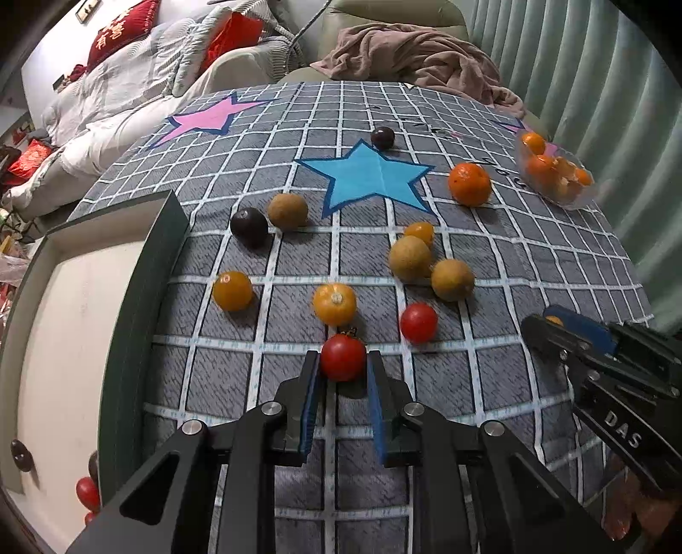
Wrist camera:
Where is the red tomato at column 343, row 357 relative to the dark-rimmed tray at column 141, row 290 in the image, left or right?
right
Is the width of the red tomato at column 343, row 357 shorter than 1cm? Reply YES or NO.
NO
